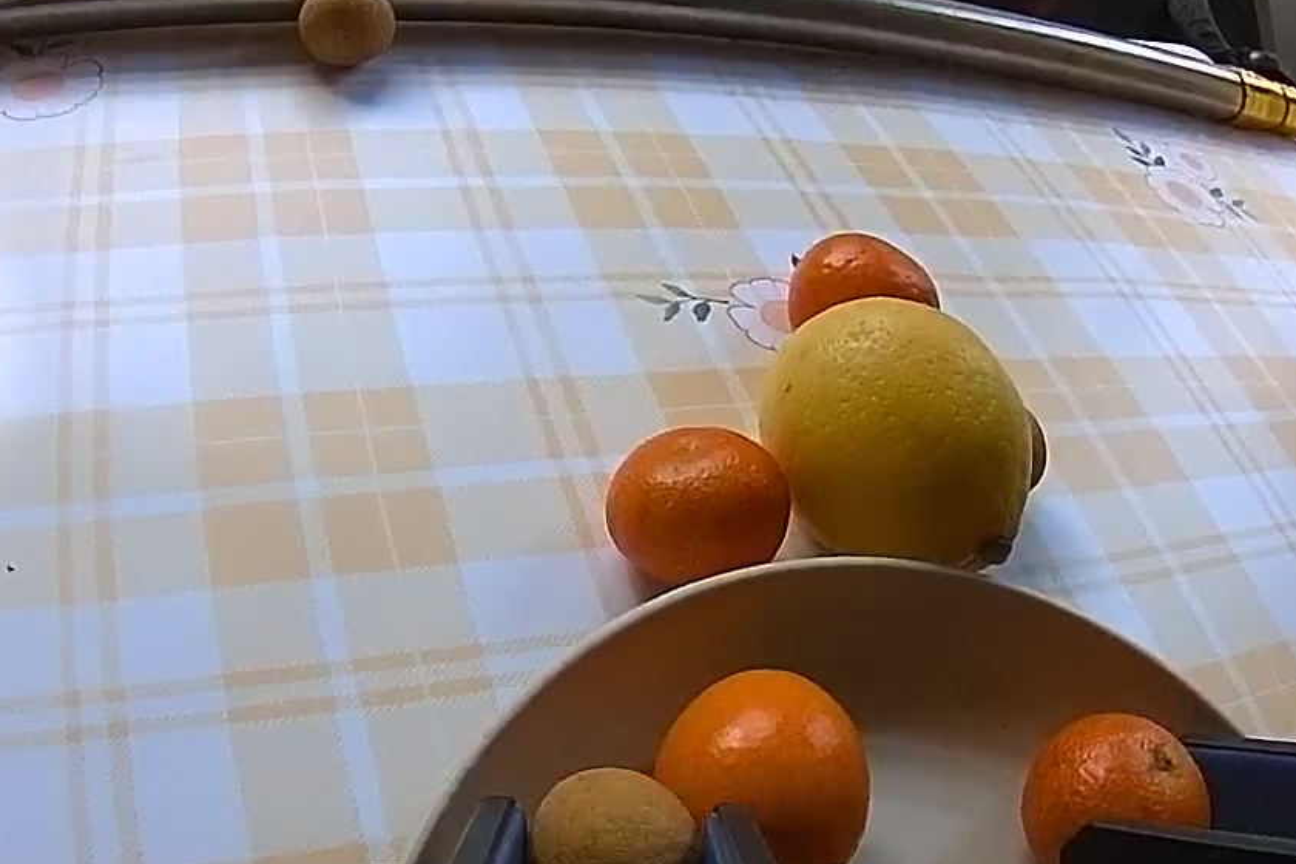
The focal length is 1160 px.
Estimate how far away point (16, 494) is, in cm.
21.0
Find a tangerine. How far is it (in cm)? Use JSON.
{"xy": [1103, 767], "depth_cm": 18.8}
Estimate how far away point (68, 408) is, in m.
0.226
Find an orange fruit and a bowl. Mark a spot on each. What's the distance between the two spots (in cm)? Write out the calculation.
Orange fruit: pixel (769, 747), depth ≈ 17.5 cm
Bowl: pixel (949, 670), depth ≈ 21.8 cm
Difference in the image plane ≈ 4.3 cm
Depth difference = 21.8 − 17.5 = 4.3 cm
Straight-line distance = √(difference in the image plane² + depth difference²) = √(4.3² + 4.3²) = 6.1 cm
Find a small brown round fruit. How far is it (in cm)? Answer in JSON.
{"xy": [340, 22], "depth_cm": 31.0}
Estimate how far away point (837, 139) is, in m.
0.362
